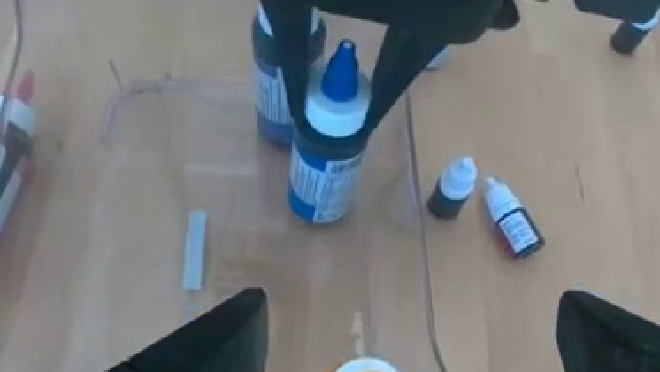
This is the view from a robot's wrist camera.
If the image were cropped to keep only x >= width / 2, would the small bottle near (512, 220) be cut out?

No.

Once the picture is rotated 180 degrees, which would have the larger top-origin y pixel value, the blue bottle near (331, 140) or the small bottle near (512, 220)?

The blue bottle.

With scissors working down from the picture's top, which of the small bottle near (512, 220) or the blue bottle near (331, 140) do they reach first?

The blue bottle.

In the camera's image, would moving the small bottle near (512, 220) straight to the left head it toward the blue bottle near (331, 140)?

Yes.

